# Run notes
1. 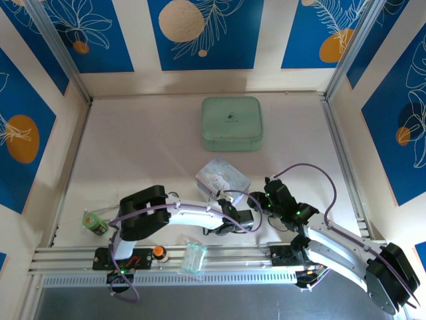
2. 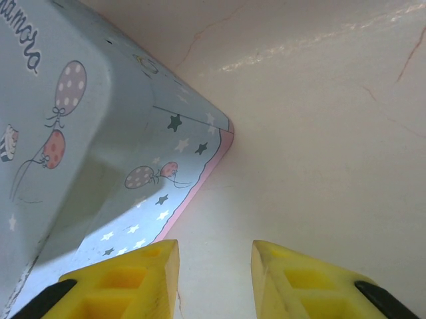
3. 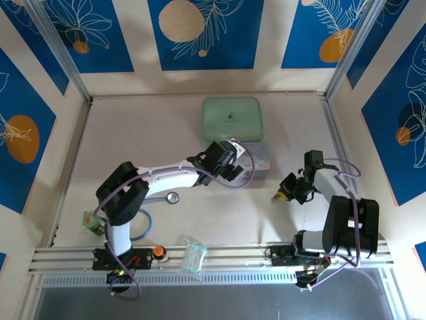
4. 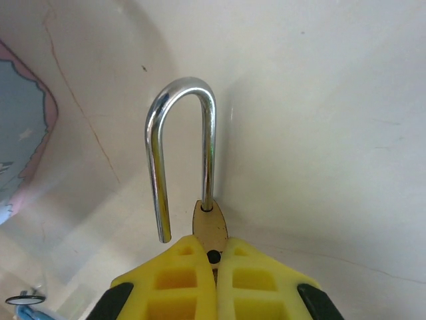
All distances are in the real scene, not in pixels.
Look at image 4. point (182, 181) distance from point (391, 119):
3 inches
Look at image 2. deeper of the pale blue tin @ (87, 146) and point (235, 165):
Point (235, 165)
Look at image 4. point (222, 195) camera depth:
4 inches
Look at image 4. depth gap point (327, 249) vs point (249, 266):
1 inch
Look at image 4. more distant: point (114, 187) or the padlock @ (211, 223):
Point (114, 187)
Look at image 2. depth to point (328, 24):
4 inches
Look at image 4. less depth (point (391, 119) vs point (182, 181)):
Point (391, 119)
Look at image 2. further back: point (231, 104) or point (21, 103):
Point (231, 104)
